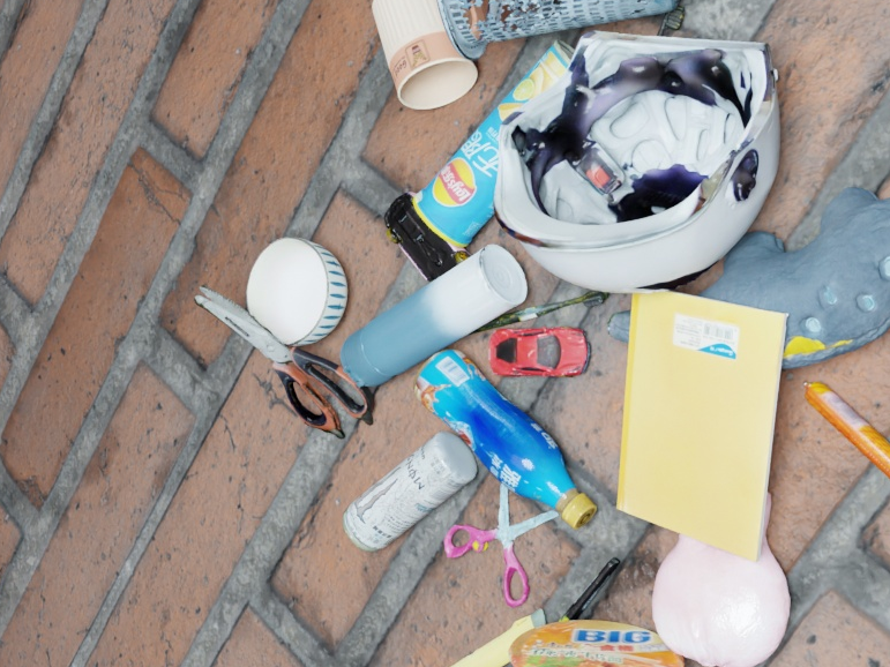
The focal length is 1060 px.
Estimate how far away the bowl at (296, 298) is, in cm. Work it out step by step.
Edge pixels: (296, 237), (296, 346)
True span across the line of sight ≈ 11.7 cm
Span in pixels = 346 − 237 = 109 px
Distance from the camera = focal length × true span / span in pixels = 1060 × 11.7 / 109 = 113.8 cm
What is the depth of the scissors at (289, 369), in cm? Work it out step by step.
Edge pixels: (194, 300), (372, 421)
True span across the line of sight ≈ 22.6 cm
Span in pixels = √((372 − 194)² + (421 − 300)²) = 215 px
Distance from the camera = focal length × true span / span in pixels = 1060 × 22.6 / 215 = 111.4 cm
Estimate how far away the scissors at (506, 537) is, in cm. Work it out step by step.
Edge pixels: (554, 509), (507, 605)
True span across the line of sight ≈ 10.4 cm
Span in pixels = √((554 − 507)² + (605 − 509)²) = 107 px
Distance from the camera = focal length × true span / span in pixels = 1060 × 10.4 / 107 = 103.0 cm
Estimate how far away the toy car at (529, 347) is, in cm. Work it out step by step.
Edge pixels: (488, 352), (589, 352)
True span across the line of sight ≈ 9.6 cm
Span in pixels = 589 − 488 = 101 px
Distance from the camera = focal length × true span / span in pixels = 1060 × 9.6 / 101 = 100.8 cm
